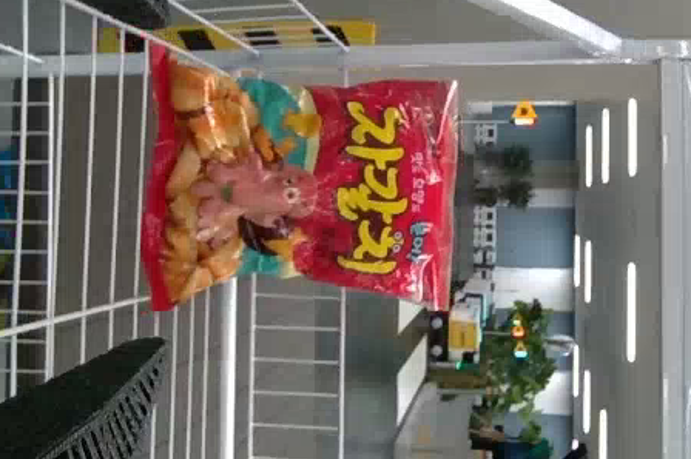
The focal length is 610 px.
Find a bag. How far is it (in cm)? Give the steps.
Location: (321, 184)
Endpoints: (151, 177), (453, 193)
Span in the image = √((453 - 151)² + (193 - 177)²) = 302 px
Physical span ≈ 21.5 cm
Depth = focal length · physical span / span in the image = 610 · 21.5 / 302 = 43.4 cm
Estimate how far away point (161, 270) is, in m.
0.391
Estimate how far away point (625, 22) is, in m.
1.437
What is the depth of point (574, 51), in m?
0.463
